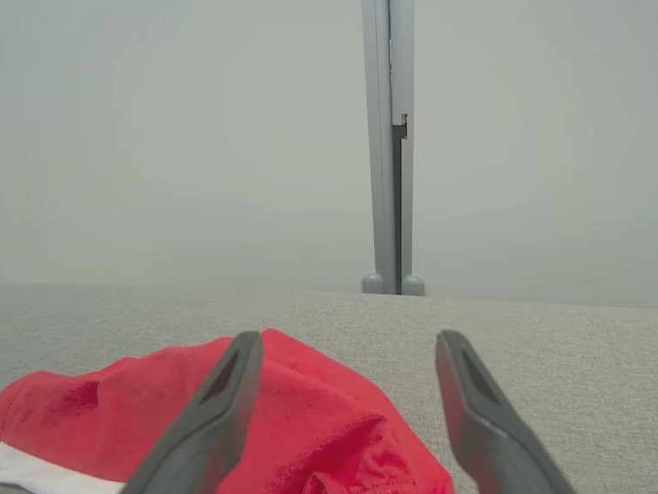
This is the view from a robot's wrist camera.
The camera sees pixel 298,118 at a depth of 72.2 centimetres.
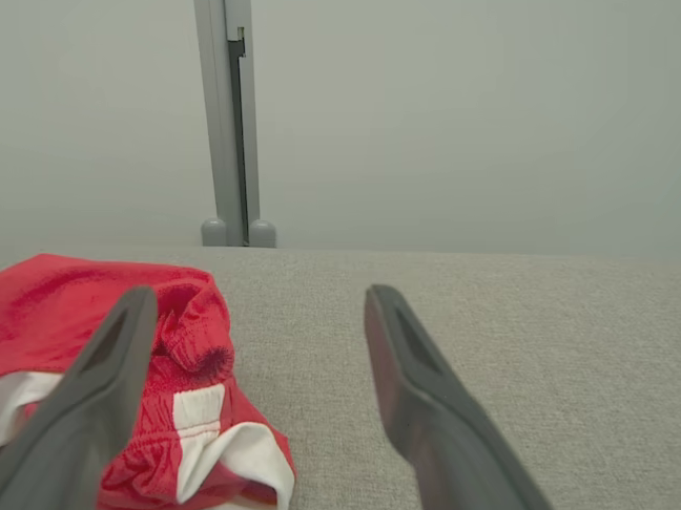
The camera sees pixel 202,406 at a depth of 19.1 centimetres.
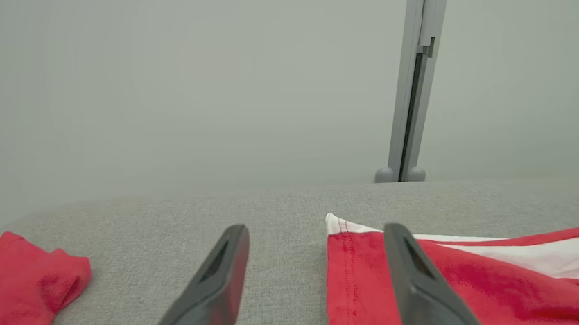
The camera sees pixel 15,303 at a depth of 22.2 centimetres.
